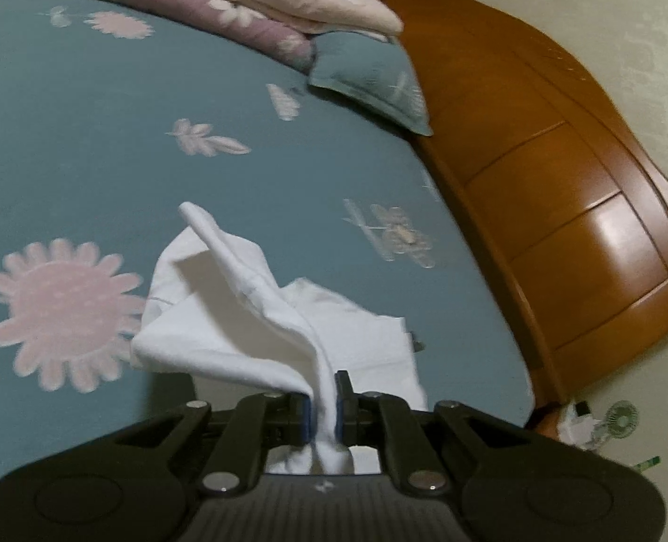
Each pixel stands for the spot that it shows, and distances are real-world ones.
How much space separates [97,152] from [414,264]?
1.768ft

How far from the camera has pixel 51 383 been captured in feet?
0.580

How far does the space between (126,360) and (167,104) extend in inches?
15.14

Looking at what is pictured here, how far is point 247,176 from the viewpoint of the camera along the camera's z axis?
458mm

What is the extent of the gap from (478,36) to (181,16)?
3.239 feet

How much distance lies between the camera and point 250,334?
0.507 feet

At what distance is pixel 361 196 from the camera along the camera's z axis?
64.3 cm

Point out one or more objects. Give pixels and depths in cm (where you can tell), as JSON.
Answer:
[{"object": "wooden headboard", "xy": [562, 213], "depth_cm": 73.6}, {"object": "cloth", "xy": [252, 317]}, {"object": "small fan", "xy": [621, 418]}]

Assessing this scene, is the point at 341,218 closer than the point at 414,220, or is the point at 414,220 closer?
the point at 341,218

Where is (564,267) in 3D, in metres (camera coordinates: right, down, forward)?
(0.563, -0.019, 0.713)

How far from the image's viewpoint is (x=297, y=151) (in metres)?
0.582

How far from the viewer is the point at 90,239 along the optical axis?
0.262m

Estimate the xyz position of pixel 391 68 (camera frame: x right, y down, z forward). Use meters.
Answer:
(0.165, -0.577, 0.853)

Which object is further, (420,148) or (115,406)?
(420,148)

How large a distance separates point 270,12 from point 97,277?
818mm

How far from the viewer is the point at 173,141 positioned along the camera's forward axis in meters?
0.399

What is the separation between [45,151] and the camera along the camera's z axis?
0.855ft

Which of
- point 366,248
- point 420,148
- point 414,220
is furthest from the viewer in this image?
point 420,148
